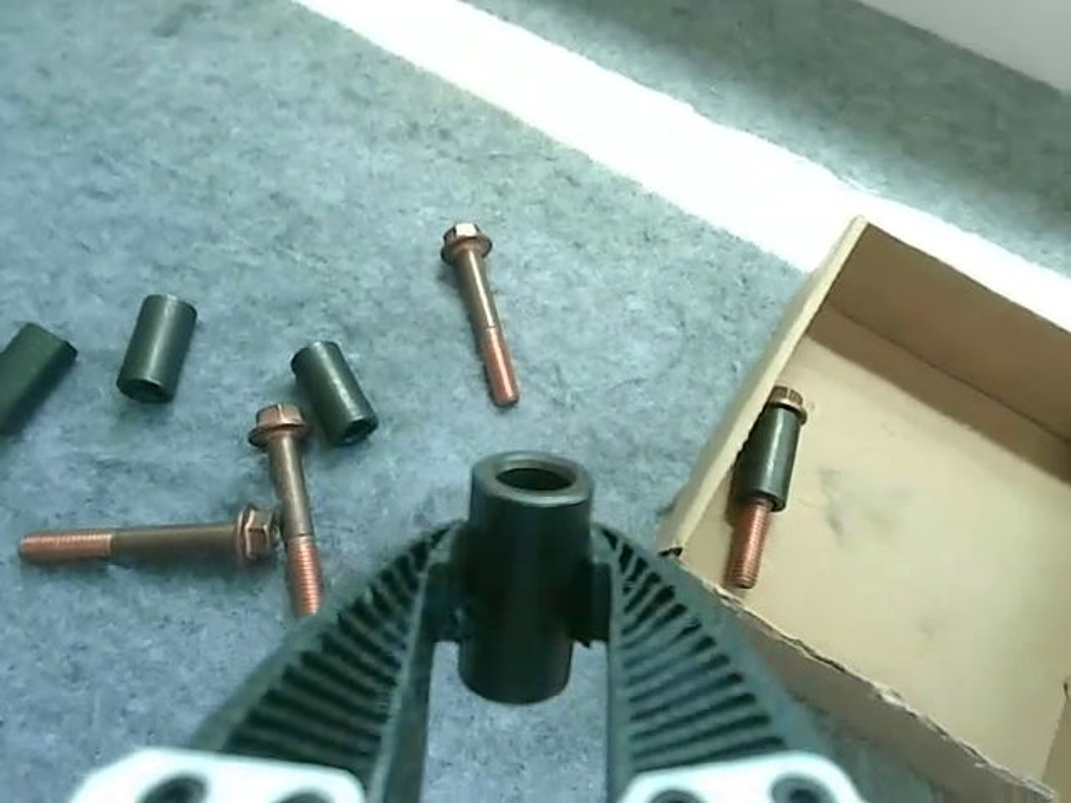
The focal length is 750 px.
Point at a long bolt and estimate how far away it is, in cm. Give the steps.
Pixel: (246, 536)
Edges: (28, 561), (274, 531)
Span in pixels = sqrt((274 - 28)^2 + (561 - 531)^2) = 248 px
True span ≈ 7.4 cm
Depth = focal length * true span / span in pixels = 750 * 7.4 / 248 = 22.4 cm
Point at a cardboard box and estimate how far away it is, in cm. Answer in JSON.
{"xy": [909, 603], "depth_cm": 26.3}
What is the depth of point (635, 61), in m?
0.369
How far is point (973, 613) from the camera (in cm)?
26.4
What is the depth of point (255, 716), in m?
0.081
